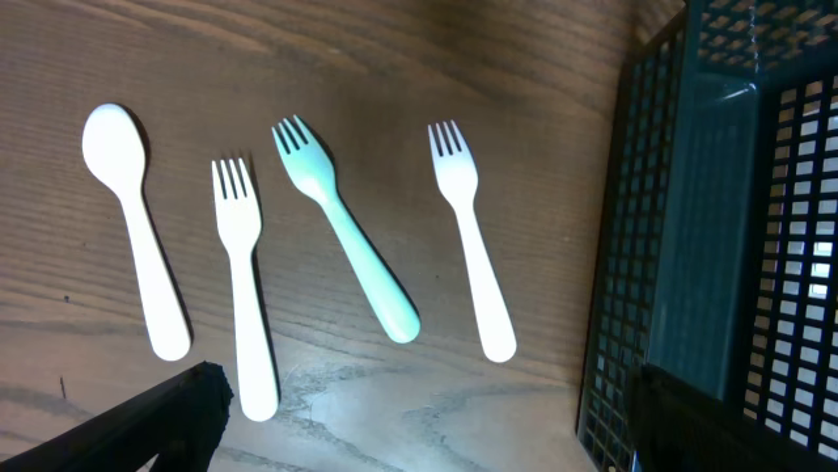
<question>Please give the three-axis offset from the jaws to the white spoon at (111, 143). (Unit: inches) Digits only. Count left and up and forward as positive.</question>
<answer>(+7.4, +0.4, +7.1)</answer>
<question>The teal fork at (304, 156) is the target. How far do I shift sideways and vertically to align in inches? Digits only. Use signs: + is left and up.</question>
<answer>(+2.8, +0.1)</answer>
<question>The teal fork at (304, 156): still ahead of the fingertips after they advance 4 inches in the direction they face?</question>
<answer>Yes</answer>
<question>Where's the white fork at (237, 215) relative to the claw, left or right?</question>
<answer>left</answer>
<question>What is the remaining forward travel for the fingers to reach the white fork at (237, 215) in inches? Digits only.</question>
<answer>6.7</answer>
<question>How far the fingers are from the black basket at (720, 214) in inches? Digits only.</question>
<answer>11.3</answer>
